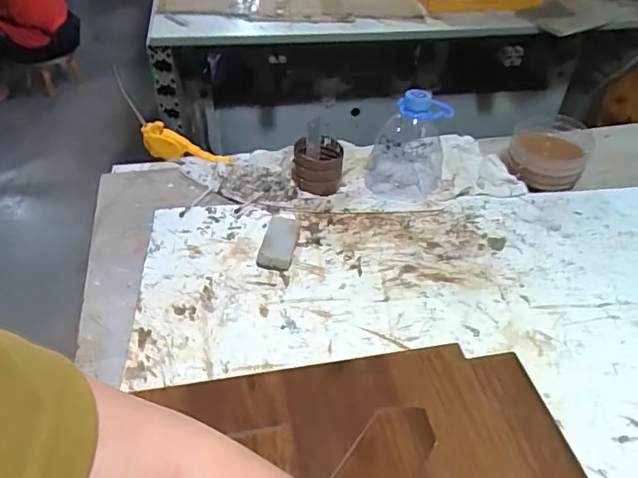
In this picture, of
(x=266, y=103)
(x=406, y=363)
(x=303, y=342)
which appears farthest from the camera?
(x=266, y=103)

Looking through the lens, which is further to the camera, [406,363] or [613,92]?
[613,92]

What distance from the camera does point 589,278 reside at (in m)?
0.588

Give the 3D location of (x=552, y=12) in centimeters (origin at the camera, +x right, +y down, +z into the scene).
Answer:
(56.3, -54.7, 126.3)

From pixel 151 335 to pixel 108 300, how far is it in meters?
0.075

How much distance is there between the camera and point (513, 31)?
1.251 m

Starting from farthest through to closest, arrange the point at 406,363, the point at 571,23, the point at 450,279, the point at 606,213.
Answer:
the point at 571,23 → the point at 606,213 → the point at 450,279 → the point at 406,363

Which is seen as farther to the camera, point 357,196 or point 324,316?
point 357,196

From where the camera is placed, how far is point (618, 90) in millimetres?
1424

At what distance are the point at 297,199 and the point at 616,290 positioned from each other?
38.4 cm

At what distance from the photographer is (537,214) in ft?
2.185

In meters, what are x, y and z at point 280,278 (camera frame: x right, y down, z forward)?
(-0.042, 0.043, 0.575)

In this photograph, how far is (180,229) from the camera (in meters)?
0.636

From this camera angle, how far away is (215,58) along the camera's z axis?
1942mm

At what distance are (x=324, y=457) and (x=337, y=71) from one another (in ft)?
5.328

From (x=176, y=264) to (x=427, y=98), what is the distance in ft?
1.170

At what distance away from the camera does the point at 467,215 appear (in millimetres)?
665

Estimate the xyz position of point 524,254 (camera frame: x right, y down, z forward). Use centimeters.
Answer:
(24.1, 1.8, 61.3)

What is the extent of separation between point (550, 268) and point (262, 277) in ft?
1.073

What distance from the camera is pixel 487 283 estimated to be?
22.77 inches

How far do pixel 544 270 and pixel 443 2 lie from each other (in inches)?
37.87

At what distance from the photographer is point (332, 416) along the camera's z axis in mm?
342

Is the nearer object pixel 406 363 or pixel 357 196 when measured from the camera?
pixel 406 363
